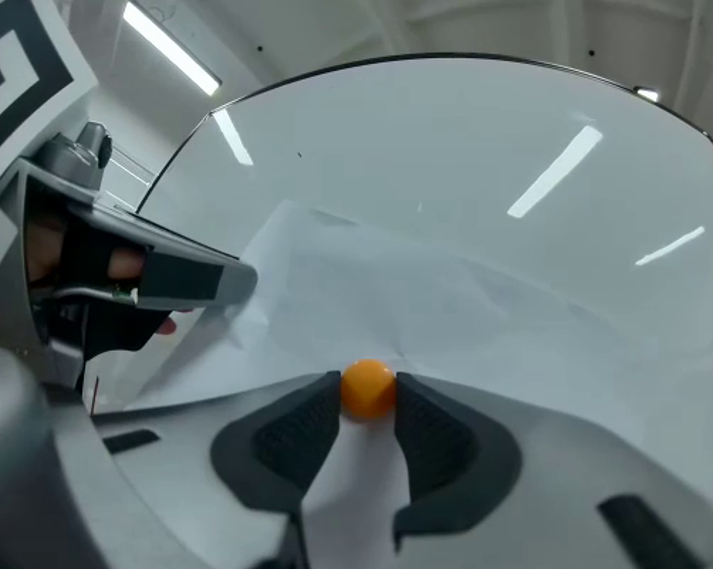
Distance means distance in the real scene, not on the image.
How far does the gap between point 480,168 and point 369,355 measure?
15.3 cm

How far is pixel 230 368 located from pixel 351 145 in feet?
0.697

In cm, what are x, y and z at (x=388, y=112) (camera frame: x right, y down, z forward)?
(3.3, -18.2, 18.6)

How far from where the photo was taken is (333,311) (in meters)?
0.127

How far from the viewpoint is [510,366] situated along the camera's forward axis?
91 millimetres

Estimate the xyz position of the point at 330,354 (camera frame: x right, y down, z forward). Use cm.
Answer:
(-1.5, 4.0, 12.0)

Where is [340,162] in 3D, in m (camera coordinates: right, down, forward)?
(-0.015, -0.109, 0.174)

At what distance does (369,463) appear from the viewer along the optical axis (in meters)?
0.095

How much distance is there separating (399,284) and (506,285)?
0.199ft

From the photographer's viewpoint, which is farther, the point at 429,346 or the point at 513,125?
the point at 513,125

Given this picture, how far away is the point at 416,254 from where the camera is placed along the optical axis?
12.5 cm

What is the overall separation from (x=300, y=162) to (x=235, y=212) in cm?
8.3

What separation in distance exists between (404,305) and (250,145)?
294 millimetres

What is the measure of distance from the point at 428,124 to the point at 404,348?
19.7cm

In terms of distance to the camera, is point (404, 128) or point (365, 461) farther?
point (404, 128)

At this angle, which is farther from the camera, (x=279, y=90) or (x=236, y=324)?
(x=279, y=90)

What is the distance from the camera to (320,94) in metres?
0.249

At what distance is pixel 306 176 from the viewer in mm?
181

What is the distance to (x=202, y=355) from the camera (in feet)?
0.474

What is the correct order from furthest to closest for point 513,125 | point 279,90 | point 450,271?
point 279,90
point 513,125
point 450,271

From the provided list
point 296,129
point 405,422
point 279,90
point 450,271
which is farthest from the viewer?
point 279,90

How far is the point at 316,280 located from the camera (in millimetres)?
137

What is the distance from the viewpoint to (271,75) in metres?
1.776
